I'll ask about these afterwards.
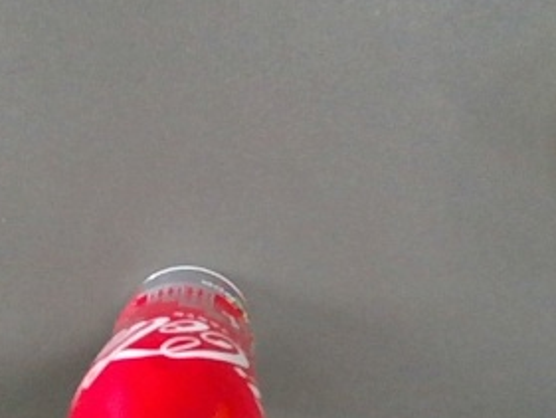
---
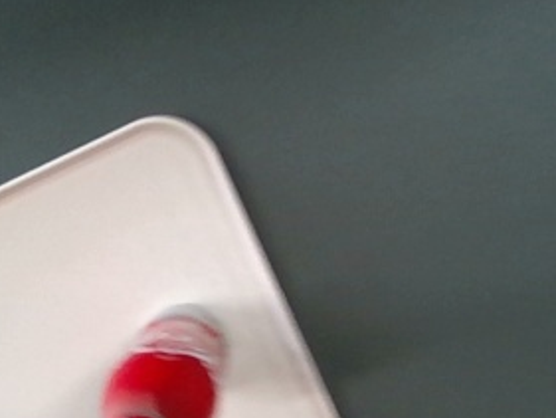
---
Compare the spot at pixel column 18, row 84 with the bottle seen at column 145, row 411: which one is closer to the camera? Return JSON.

{"answer": "bottle seen at column 145, row 411"}

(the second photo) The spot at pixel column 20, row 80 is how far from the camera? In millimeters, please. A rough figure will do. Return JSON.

{"answer_mm": 428}

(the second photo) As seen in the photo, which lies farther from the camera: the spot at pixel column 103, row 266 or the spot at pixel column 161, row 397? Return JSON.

{"answer": "spot at pixel column 103, row 266"}

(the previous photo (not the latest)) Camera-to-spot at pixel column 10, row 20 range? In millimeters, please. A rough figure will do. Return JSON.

{"answer_mm": 276}

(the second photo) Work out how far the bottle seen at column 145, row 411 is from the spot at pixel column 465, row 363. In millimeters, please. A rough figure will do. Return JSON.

{"answer_mm": 218}

